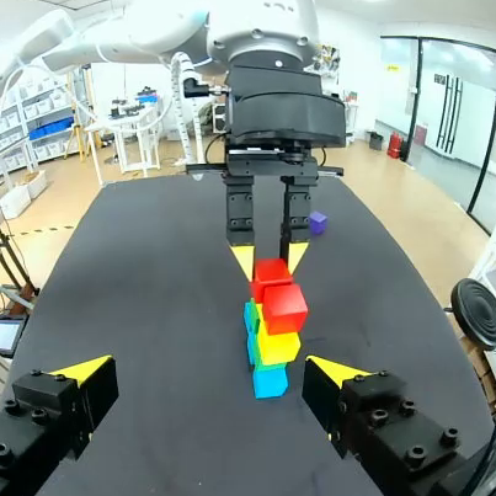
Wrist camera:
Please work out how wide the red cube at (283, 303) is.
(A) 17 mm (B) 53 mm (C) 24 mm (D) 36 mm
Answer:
D
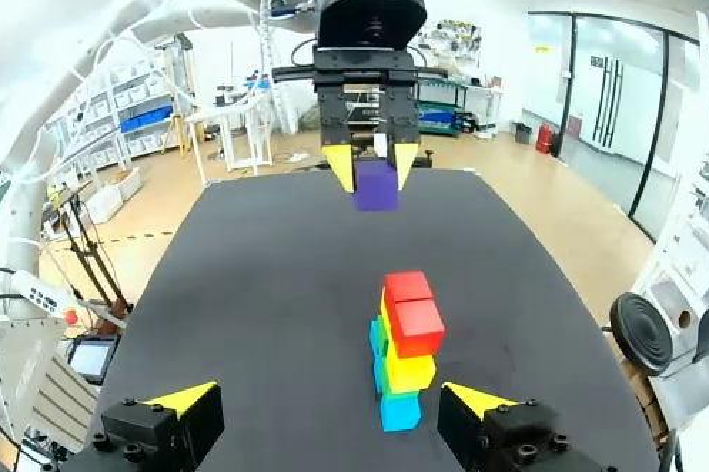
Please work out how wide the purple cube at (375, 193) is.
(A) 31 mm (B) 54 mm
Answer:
A
